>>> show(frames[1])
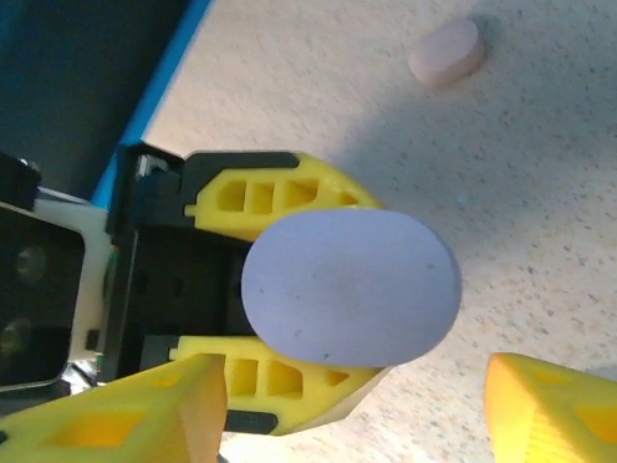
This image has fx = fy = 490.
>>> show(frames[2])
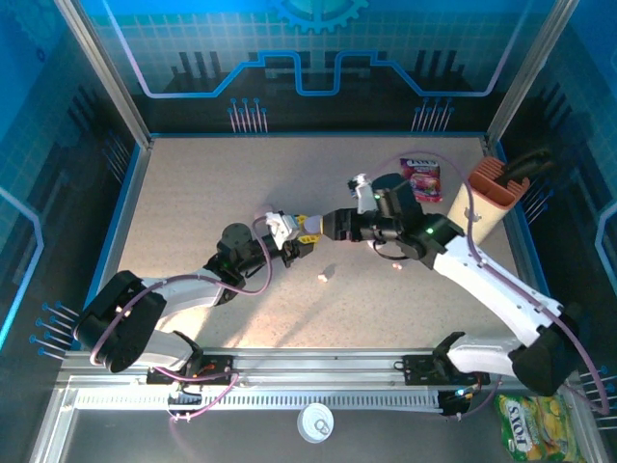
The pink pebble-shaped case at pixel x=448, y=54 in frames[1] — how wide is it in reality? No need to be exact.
approx. 6 centimeters
